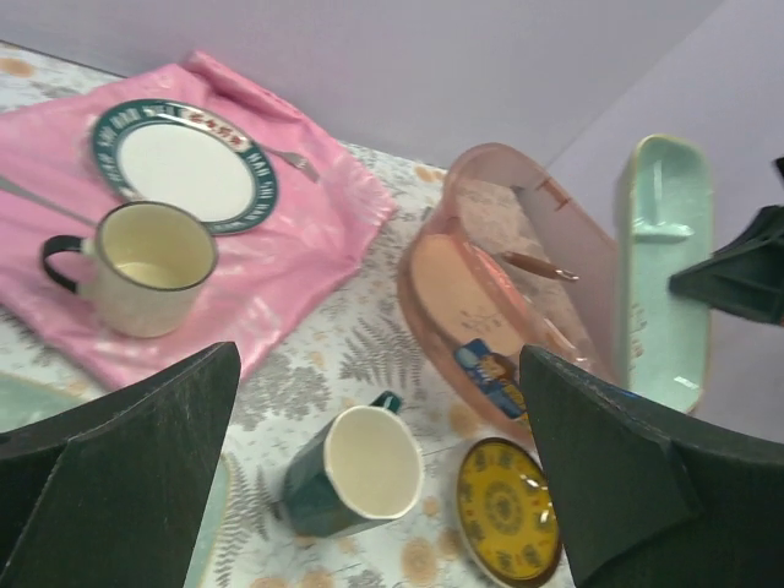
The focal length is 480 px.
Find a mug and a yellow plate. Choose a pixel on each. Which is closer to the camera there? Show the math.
Mug: pixel (153, 254), depth ≈ 40.8 cm
Yellow plate: pixel (505, 505), depth ≈ 52.1 cm
Comparison: 40.8 < 52.1
Closer to the camera: mug
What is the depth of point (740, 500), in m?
0.059
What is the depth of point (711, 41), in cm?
75.9
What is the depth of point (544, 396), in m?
0.128
